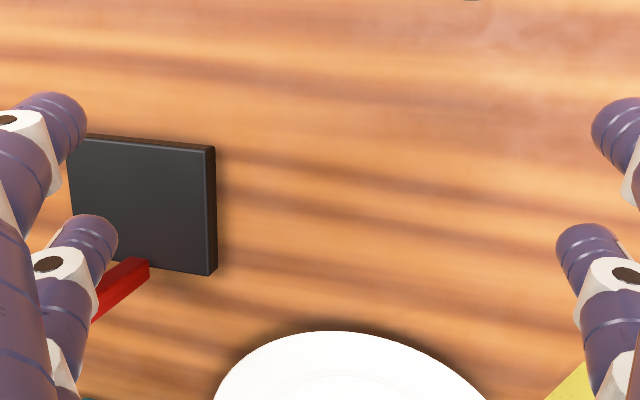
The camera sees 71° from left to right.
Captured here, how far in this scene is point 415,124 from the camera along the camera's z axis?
319mm

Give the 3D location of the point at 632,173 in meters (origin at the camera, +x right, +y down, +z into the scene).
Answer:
(0.106, -0.009, 0.153)

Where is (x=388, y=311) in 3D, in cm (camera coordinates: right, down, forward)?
(5.6, 9.1, 36.8)

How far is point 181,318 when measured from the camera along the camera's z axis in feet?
1.382

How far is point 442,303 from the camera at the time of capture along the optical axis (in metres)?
0.355

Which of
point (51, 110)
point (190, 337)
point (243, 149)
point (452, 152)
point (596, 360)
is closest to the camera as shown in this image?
point (596, 360)

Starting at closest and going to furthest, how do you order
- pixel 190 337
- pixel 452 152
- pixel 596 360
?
pixel 596 360, pixel 452 152, pixel 190 337

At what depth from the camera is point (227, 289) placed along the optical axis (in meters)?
0.399

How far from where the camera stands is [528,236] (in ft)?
1.063

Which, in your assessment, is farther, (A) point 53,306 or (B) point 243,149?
(B) point 243,149

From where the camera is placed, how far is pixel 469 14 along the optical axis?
29.1 centimetres

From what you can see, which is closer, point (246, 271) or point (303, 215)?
point (303, 215)

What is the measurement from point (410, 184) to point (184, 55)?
19.7cm

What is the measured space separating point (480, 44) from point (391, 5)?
0.210 ft

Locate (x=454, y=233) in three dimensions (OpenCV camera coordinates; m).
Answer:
(0.100, 0.025, 0.336)

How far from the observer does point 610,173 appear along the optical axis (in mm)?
299

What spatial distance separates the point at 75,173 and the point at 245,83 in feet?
0.552

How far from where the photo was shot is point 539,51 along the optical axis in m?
0.288

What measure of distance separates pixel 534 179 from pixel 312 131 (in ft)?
0.526

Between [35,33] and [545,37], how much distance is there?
1.264 ft

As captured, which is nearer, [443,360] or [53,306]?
[53,306]

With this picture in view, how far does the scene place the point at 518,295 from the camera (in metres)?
0.339

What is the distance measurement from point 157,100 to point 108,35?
0.202ft
